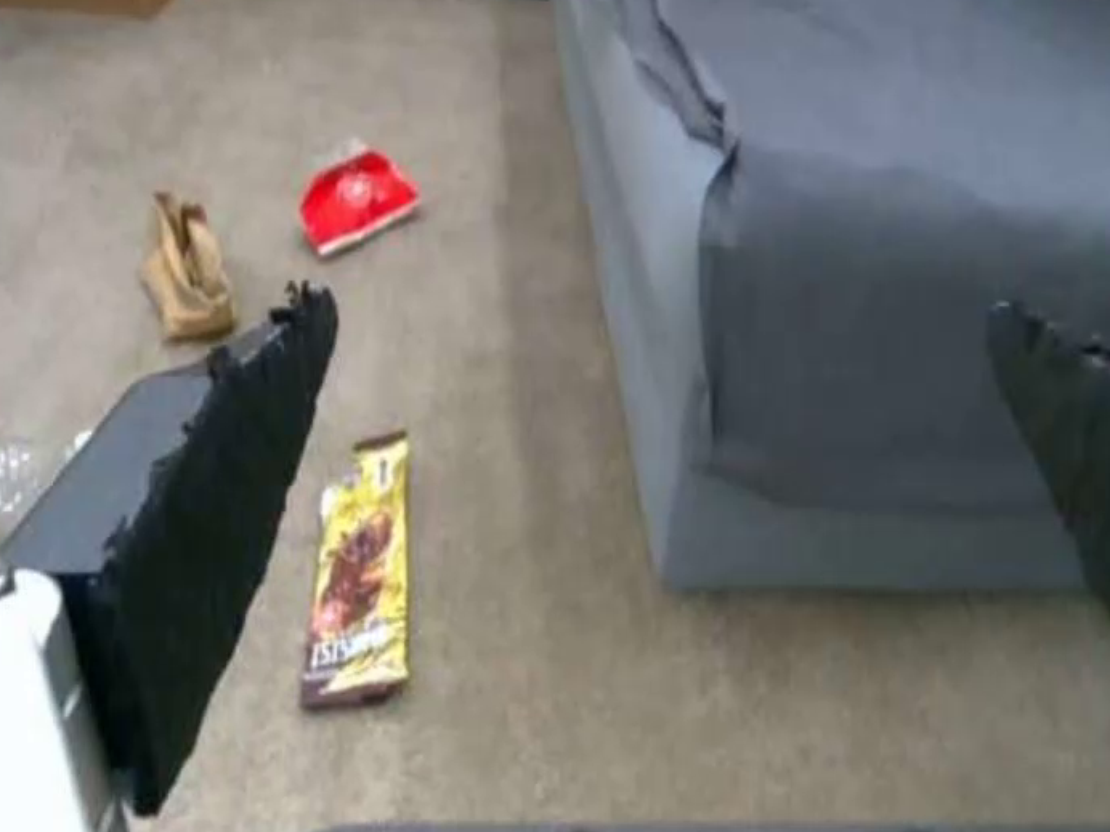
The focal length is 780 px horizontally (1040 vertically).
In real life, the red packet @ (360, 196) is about 144 millimeters long.
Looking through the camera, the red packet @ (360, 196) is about 1021 millimeters away.
